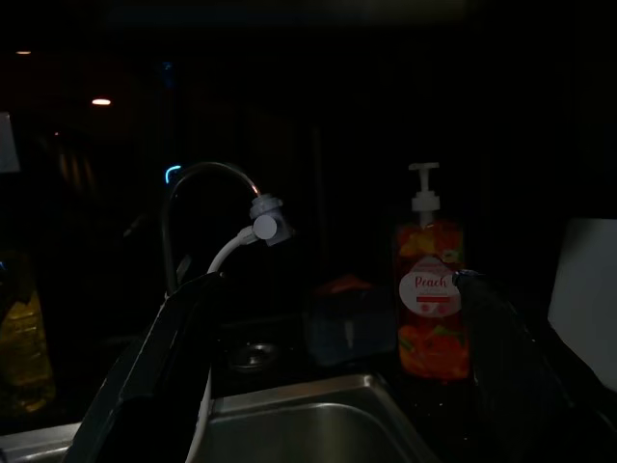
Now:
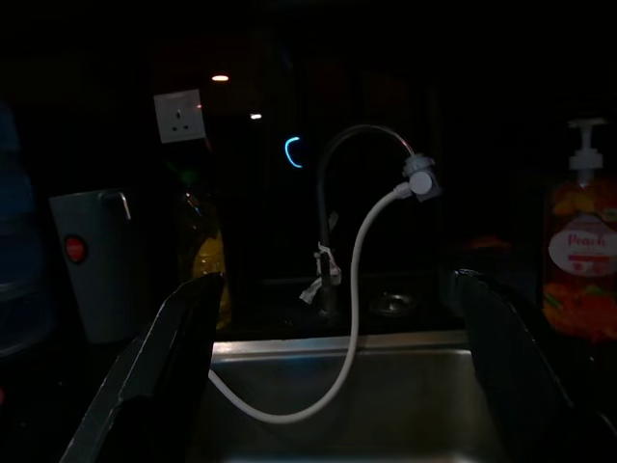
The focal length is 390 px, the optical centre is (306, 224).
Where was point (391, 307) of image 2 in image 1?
[252, 360]
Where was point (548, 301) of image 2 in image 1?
[402, 344]
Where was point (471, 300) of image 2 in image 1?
on the gripper
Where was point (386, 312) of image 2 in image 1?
[244, 367]
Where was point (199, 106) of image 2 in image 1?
[9, 133]
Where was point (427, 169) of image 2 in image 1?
[273, 211]
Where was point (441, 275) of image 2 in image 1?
[303, 321]
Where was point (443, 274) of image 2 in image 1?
[306, 320]
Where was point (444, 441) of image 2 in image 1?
out of view
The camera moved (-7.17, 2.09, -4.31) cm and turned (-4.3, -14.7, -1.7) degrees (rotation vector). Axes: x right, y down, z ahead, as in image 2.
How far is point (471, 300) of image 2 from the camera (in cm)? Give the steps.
Same point in image 1: it moves with the camera, so can't triangulate
Depth ~ 9.6 cm
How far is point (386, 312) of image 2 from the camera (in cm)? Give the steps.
Same point in image 1: (244, 367)
Lens distortion: small
With the camera's turn undone = (244, 367) rotated by (4.3, 14.7, 1.7) degrees = (341, 333)
Shift in x = 341 - 386 = -45 px
Pixels from centre = 341 - 306 = 35 px
Depth = (focal length * move right - pixels from centre * move ahead) / shift = (390 * (-7.17) - 35 * (-4.31)) / (-45) = (-2796.3 - (-150.85)) / (-45) = -2645.45 / (-45) = 58.8 cm
